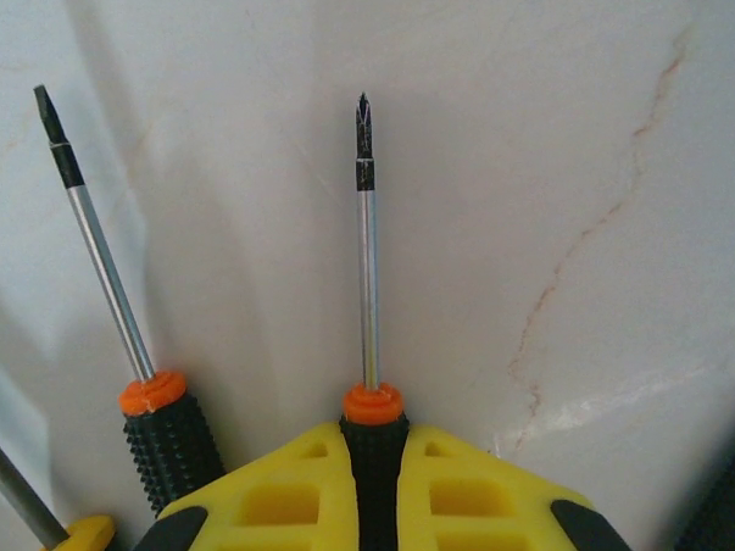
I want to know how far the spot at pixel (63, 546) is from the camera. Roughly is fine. 9 cm.
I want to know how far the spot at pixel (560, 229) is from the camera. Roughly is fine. 8 cm.
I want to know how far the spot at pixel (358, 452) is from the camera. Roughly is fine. 8 cm.
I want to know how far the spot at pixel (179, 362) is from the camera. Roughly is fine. 9 cm.
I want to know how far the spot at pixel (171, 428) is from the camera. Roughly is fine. 8 cm.
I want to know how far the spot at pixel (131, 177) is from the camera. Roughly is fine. 8 cm.
